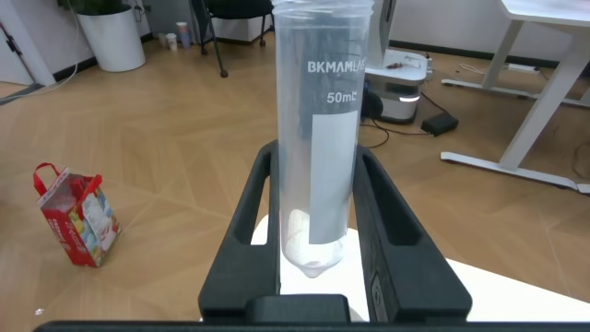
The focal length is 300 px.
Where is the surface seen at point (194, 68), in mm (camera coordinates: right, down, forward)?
(-764, -766, 2363)

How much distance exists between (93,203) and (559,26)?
1.692m

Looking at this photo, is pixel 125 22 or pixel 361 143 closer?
pixel 361 143

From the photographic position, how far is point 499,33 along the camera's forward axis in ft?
8.347

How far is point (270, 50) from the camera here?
106.43 inches

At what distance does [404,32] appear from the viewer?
109.49 inches

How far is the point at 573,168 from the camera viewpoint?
149.5 cm

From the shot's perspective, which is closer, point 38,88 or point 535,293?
point 535,293

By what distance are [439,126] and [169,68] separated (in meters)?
2.005

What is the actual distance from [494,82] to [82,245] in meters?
2.722

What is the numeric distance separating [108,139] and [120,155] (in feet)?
0.614

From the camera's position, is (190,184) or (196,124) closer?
(190,184)

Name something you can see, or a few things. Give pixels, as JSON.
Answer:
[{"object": "clear test tube", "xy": [318, 137]}]

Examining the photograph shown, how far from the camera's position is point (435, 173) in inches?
56.89

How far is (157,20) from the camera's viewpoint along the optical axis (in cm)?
272.0

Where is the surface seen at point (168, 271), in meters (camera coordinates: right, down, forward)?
(-0.423, 0.371, 1.029)

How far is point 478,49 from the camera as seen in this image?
265.7 cm

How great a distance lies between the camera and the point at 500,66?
2003 mm
